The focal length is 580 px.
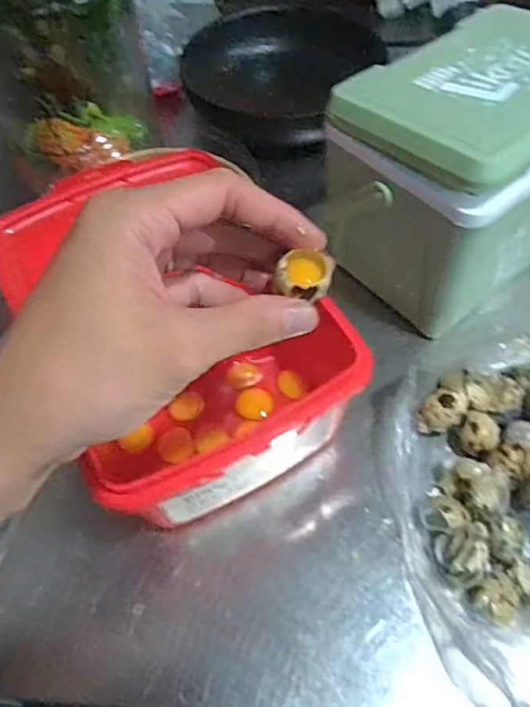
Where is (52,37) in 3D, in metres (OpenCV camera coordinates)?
(-0.145, -0.217, 0.402)

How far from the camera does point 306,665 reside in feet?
0.999

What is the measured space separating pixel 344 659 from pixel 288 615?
0.121 ft

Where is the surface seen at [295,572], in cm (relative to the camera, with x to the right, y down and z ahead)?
(1.8, 12.8, 33.4)

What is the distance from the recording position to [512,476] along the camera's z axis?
1.083ft

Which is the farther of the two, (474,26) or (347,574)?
(474,26)

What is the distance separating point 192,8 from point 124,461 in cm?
59.4

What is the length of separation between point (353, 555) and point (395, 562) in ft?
0.079

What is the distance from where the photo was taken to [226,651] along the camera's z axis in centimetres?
31.3

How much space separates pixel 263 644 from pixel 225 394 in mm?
154

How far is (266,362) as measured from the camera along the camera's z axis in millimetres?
404

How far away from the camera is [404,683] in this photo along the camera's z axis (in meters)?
0.299

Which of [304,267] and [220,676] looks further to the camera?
[220,676]

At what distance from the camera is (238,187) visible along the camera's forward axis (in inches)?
8.99

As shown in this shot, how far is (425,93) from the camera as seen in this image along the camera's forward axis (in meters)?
0.342

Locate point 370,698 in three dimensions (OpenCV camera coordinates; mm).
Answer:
(55, 179, 296)

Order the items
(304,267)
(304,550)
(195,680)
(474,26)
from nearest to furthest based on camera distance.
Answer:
(304,267) → (195,680) → (304,550) → (474,26)

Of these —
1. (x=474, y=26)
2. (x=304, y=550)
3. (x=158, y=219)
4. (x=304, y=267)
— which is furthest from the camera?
(x=474, y=26)

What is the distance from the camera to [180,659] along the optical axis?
12.25 inches

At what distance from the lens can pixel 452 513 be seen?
31.9 centimetres

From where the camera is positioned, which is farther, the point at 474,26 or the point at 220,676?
the point at 474,26

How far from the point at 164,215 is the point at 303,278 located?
0.062 m

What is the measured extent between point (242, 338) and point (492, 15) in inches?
13.20
